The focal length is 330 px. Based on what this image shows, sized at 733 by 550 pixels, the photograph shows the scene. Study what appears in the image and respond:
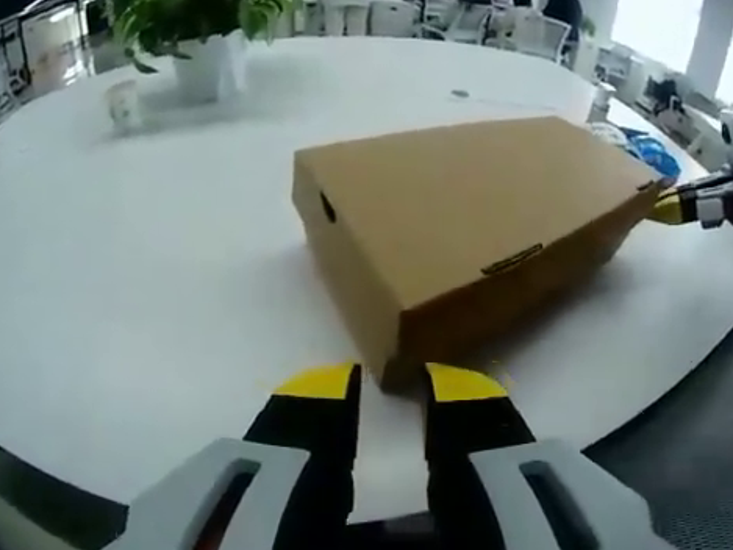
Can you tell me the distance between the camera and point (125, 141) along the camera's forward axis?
40.7cm

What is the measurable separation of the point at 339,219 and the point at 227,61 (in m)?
0.49

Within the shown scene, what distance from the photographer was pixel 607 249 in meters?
0.22

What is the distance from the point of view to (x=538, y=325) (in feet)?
0.79

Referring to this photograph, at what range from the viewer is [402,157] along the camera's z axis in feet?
0.69

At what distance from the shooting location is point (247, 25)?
0.35 metres

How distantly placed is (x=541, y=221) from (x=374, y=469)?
0.18 meters

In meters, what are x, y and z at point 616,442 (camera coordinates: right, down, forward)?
(0.180, 0.135, 0.171)

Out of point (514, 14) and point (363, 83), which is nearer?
point (363, 83)

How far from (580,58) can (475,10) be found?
1.99 meters

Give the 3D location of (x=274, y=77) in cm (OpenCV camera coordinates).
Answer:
(-19.9, -40.2, 58.2)

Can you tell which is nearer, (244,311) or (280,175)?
(244,311)

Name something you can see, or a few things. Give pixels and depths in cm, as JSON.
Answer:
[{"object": "white round table", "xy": [100, 269], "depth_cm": 24.9}, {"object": "closed brown cardboard shoe box", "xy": [479, 222], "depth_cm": 16.9}, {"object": "potted plant", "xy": [194, 3], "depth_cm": 32.9}, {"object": "small cup", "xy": [124, 105], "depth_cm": 38.4}]

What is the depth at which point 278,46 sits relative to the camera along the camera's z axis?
795mm

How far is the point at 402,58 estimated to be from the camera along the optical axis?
0.72 metres

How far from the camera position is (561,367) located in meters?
0.22

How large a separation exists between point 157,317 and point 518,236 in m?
0.26

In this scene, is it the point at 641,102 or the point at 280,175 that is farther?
the point at 641,102
